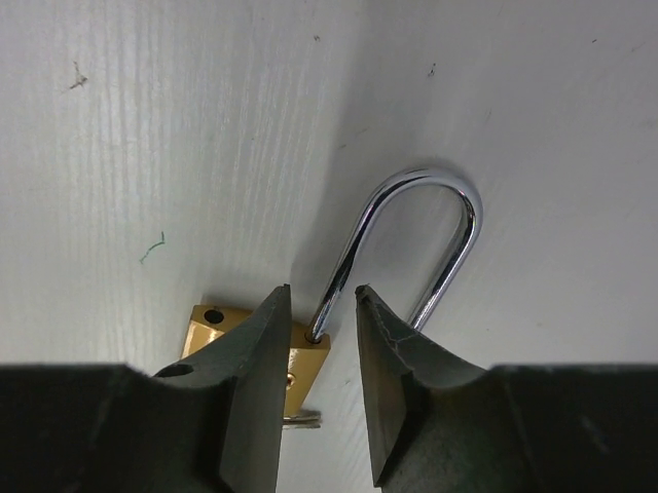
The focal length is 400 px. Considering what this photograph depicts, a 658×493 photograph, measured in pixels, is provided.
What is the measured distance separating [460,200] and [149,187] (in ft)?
0.357

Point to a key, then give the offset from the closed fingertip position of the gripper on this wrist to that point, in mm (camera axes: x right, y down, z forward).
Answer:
(300,417), offset (-12, 68, 51)

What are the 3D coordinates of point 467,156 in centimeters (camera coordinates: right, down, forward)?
(4.7, -3.1, 13.6)

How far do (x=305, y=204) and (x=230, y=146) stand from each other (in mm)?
32

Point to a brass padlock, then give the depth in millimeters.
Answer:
(299, 354), 160 millimeters

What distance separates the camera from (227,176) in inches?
5.34

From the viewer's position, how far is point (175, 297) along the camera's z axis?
16.1cm

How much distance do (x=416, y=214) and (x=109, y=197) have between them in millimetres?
108

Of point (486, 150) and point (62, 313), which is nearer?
point (486, 150)

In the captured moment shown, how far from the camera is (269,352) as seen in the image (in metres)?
0.086

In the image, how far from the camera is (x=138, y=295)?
160 mm

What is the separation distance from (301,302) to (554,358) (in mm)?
126

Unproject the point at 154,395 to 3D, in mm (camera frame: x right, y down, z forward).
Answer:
(-16, 14, 37)

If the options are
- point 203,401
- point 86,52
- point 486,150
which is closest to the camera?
point 203,401

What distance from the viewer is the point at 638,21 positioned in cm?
11.7

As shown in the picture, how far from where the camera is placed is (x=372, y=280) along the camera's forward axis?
0.161 m

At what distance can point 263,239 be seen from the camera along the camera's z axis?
0.490 ft

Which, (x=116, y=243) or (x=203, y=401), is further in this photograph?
(x=116, y=243)

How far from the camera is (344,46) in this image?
11.7 centimetres
